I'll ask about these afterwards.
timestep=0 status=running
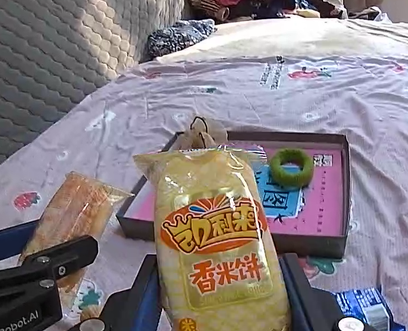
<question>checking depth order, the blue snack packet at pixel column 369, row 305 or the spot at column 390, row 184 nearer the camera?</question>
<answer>The blue snack packet at pixel column 369, row 305, by the look of it.</answer>
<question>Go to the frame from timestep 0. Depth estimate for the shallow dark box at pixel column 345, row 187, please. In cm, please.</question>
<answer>Roughly 42.3 cm from the viewpoint.</answer>
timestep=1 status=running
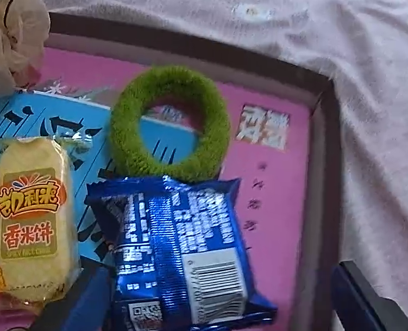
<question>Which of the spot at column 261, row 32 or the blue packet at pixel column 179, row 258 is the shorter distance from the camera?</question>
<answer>The blue packet at pixel column 179, row 258 is the nearer one.</answer>
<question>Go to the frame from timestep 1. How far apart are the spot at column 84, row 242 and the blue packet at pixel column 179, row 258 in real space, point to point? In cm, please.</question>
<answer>Just about 5.5 cm.</answer>
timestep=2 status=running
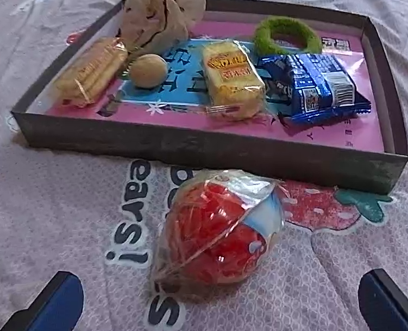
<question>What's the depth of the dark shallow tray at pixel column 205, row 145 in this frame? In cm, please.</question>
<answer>21.3 cm from the camera.</answer>
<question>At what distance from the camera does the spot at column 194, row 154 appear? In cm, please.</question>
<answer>The depth is 22.1 cm.</answer>
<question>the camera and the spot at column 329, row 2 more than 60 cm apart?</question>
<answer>No.</answer>
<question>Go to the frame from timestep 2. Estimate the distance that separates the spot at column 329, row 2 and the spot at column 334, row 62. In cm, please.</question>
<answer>About 20.8 cm.</answer>
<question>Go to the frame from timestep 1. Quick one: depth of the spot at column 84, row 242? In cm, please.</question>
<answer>About 15.0 cm.</answer>
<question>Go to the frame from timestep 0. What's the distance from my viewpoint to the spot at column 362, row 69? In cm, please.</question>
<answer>The depth is 78.8 cm.</answer>
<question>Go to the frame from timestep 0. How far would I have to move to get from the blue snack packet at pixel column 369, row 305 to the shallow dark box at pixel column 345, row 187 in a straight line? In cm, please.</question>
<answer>Around 19.4 cm, point to point.</answer>
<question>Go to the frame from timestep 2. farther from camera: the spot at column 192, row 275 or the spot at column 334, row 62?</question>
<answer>The spot at column 334, row 62, it's more distant.</answer>
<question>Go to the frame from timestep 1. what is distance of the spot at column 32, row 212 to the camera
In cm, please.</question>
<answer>It's 12.7 cm away.</answer>
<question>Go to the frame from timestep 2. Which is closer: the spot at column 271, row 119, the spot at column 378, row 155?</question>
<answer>The spot at column 378, row 155, by the look of it.</answer>
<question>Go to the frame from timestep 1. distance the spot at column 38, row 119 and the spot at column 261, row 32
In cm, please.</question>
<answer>About 18.7 cm.</answer>
